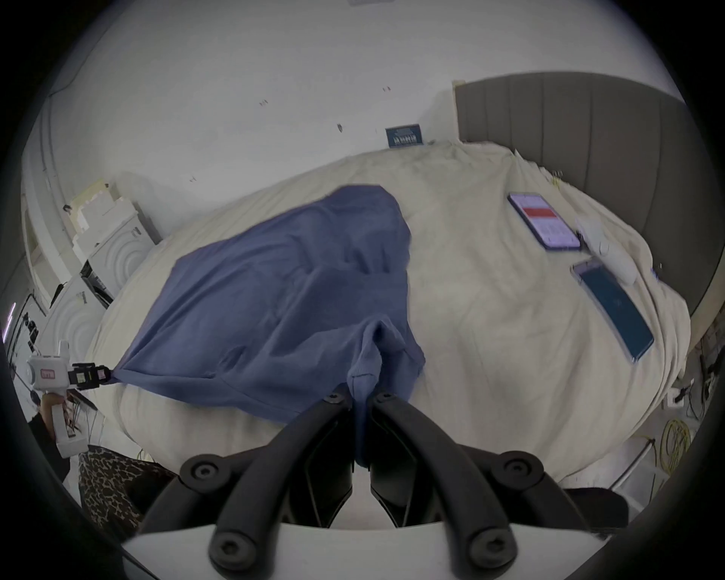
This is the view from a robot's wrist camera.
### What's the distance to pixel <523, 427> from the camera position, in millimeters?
~115 mm.

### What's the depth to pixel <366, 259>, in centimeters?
~28.5 cm.

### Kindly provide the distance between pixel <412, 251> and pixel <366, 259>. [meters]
~0.064 m.

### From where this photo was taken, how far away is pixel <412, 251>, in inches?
~11.2 in.

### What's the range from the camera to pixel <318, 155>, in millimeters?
~968 mm.

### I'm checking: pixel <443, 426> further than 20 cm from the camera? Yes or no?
No.

